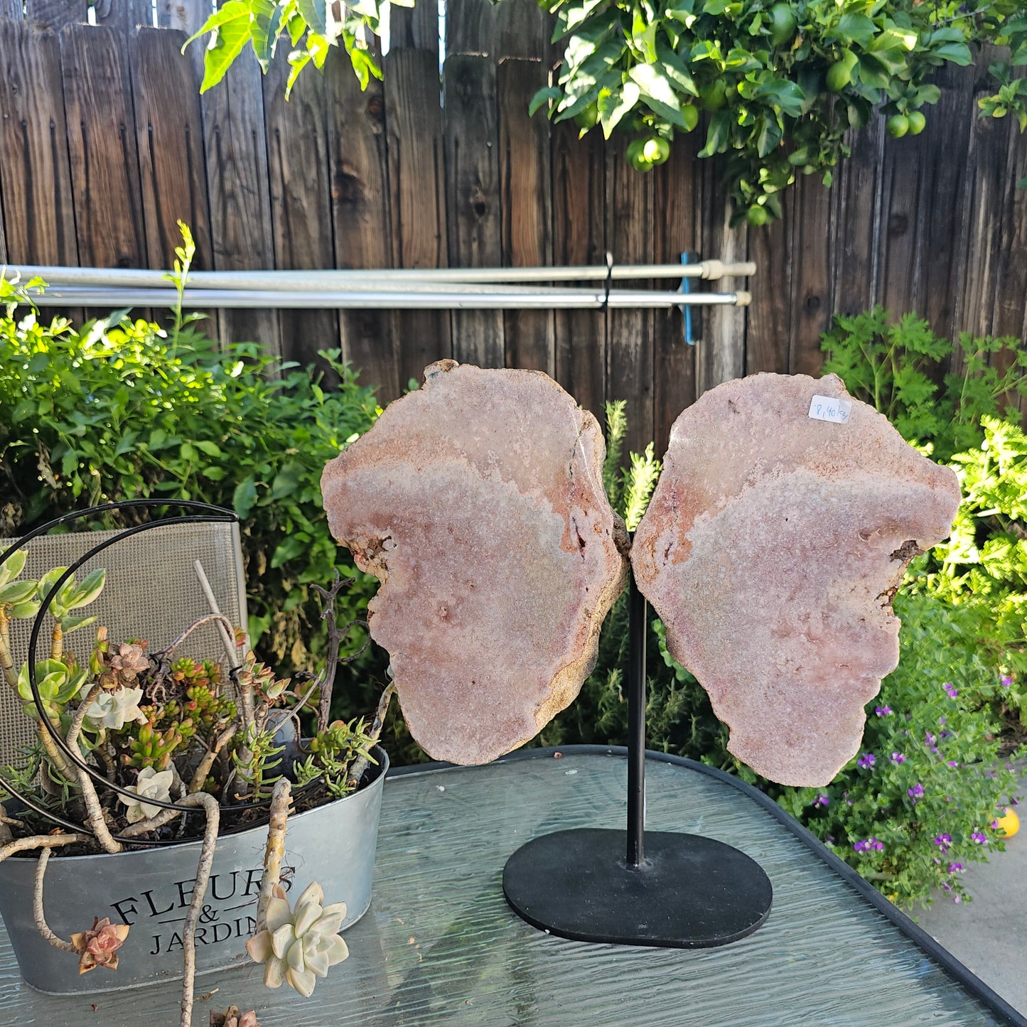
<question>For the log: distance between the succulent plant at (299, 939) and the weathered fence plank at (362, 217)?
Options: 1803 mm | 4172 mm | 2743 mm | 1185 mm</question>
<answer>1803 mm</answer>
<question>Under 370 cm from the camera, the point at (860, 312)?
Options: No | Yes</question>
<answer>Yes</answer>
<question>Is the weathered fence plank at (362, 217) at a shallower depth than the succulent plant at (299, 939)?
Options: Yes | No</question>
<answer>No</answer>
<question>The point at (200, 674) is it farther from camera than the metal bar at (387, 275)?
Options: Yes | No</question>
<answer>No</answer>
